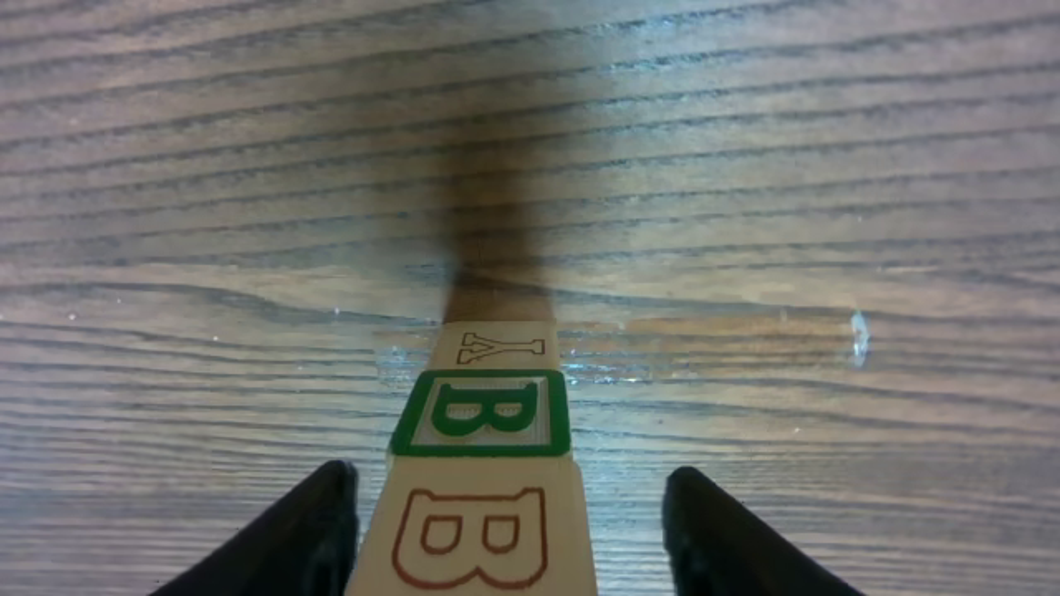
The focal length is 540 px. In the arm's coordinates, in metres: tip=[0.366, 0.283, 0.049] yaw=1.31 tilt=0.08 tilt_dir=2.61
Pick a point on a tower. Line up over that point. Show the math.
Tower: at (481, 456)
Going straight down, the gripper lands at: (521, 359)
Error right in the image ≈ -0.007 m
Error up in the image ≈ 0.012 m, ignoring height (the point only appears below the landing spot because of the viewpoint)
Image right, in the arm's axes = (cos(yaw), sin(yaw)) = (cos(1.31), sin(1.31)) = (0.258, 0.966)
Image up, in the arm's axes = (-sin(yaw), cos(yaw)) = (-0.966, 0.258)
Move = error right · image right + error up · image up = -0.007 · (0.258, 0.966) + 0.012 · (-0.966, 0.258) = (-0.013, -0.004) m
Target = tip + move = (0.366, 0.283) + (-0.013, -0.004) = (0.353, 0.279) m
Distance to move = √((-0.013)² + (-0.004)²) = 0.014 m
Lined up before moving (within 0.02 m)? 0.014 < 0.02, so yes
